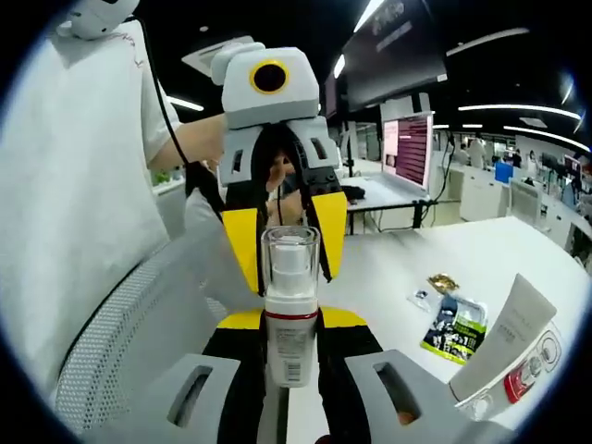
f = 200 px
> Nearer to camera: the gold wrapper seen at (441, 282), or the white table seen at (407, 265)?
gold wrapper
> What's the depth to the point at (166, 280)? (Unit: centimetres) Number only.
18.5
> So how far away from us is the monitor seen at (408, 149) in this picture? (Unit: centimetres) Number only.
52.7
